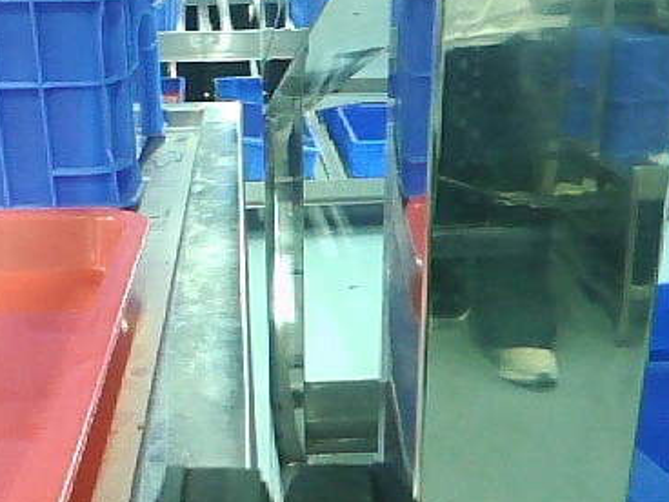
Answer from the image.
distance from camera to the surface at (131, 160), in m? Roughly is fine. 0.58 m
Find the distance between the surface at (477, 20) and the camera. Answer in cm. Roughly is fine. 16 cm
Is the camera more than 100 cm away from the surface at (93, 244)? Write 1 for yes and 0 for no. 0
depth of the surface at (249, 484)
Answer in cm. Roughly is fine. 10 cm
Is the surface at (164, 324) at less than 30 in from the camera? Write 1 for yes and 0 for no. 1
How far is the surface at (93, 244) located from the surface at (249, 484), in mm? 389 mm
